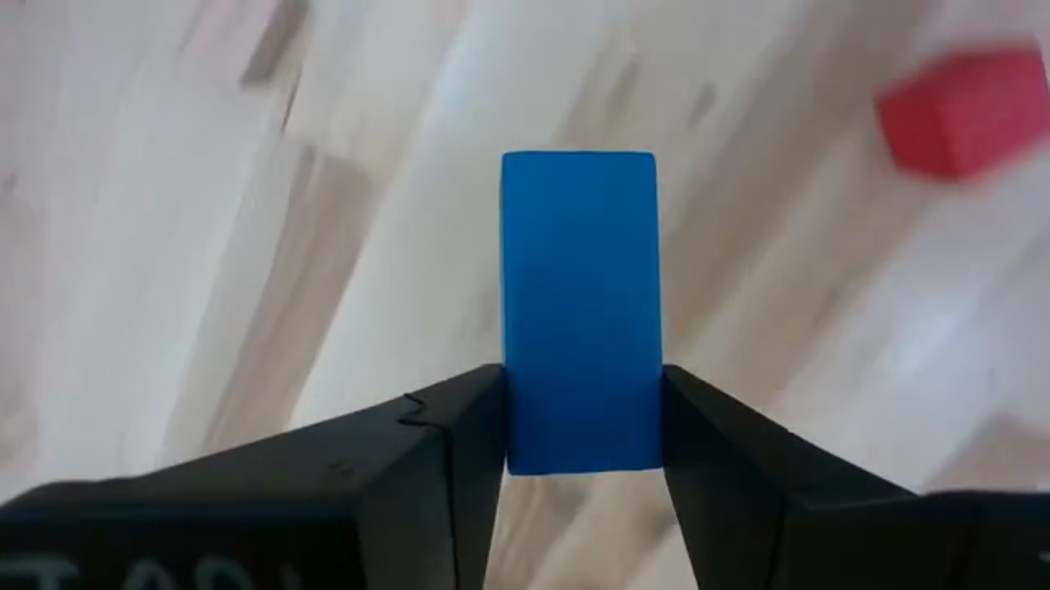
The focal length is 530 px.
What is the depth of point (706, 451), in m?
0.079
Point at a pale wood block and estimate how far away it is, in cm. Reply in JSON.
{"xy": [241, 30], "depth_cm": 16.5}
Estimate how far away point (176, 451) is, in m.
0.220
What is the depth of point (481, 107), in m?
0.175
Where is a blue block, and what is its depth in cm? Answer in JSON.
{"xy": [581, 212], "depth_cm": 10.3}
